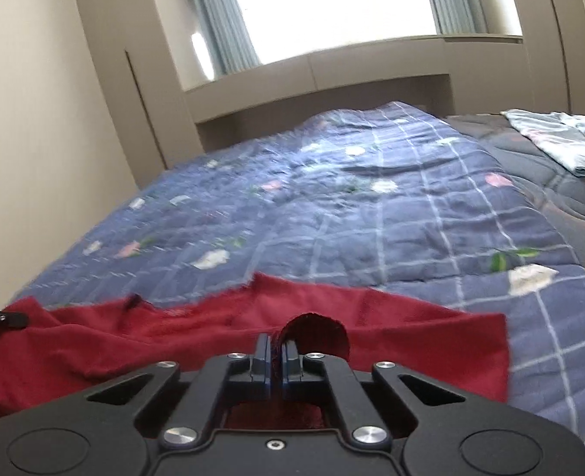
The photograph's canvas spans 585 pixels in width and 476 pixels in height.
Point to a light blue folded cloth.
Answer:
[566, 142]

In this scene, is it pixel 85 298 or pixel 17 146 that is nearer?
pixel 85 298

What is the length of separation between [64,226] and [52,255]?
171mm

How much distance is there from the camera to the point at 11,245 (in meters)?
1.039

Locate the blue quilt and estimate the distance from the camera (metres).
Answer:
(358, 225), 0.379 metres

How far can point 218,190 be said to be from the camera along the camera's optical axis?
2.367ft

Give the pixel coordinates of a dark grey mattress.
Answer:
(576,198)

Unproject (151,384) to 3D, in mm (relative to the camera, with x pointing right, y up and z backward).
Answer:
(-36, -37, -71)

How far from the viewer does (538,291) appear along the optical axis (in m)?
0.203

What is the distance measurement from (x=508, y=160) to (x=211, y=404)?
714 mm

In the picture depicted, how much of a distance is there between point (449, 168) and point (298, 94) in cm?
127.0

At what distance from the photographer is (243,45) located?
1816mm

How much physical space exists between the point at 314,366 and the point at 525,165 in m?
0.651

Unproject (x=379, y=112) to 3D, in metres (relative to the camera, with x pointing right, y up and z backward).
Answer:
(0.285, 0.413, -0.980)

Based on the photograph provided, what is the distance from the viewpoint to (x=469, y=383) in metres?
0.149

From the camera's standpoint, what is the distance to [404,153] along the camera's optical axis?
1.905ft

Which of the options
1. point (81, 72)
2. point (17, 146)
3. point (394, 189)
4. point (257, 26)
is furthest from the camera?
point (257, 26)

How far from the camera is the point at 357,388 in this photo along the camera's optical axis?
0.075 meters

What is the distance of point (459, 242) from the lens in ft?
0.965

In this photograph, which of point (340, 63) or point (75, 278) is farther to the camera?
point (340, 63)

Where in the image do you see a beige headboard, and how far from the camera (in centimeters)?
(315, 95), 164.0 centimeters
